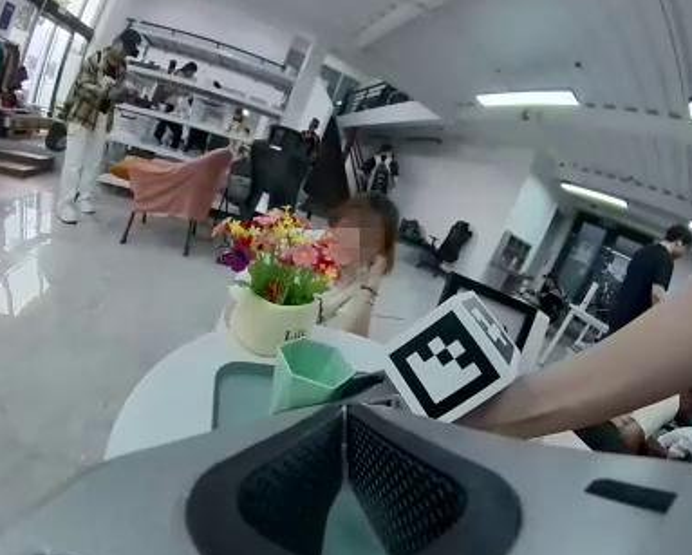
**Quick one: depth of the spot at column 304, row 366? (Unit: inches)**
10.6 inches

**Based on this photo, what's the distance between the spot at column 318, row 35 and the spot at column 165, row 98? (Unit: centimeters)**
205.1 centimeters

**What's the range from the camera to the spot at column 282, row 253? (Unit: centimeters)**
31.6 centimeters

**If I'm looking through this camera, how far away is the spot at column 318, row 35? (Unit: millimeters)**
2780 millimeters

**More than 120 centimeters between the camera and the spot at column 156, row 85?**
yep

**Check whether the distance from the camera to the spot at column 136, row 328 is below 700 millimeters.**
nope

